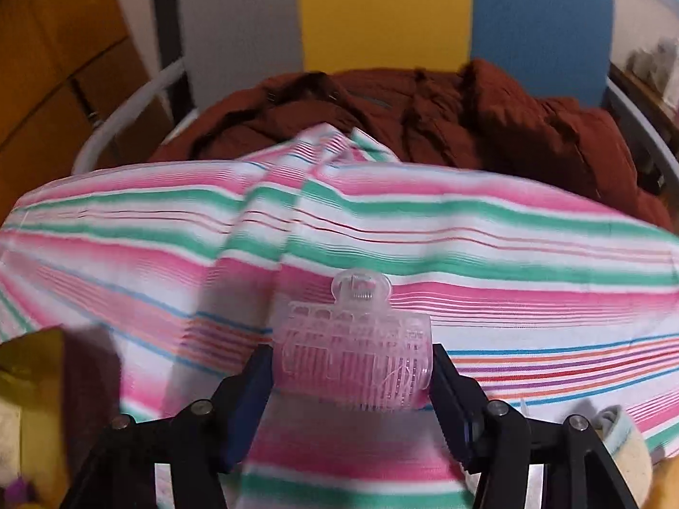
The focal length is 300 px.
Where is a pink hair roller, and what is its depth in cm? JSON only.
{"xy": [354, 357], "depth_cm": 10.4}
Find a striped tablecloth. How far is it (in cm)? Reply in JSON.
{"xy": [493, 233], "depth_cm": 17.9}
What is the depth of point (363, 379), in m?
0.101
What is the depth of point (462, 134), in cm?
38.5
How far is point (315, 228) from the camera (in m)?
0.181
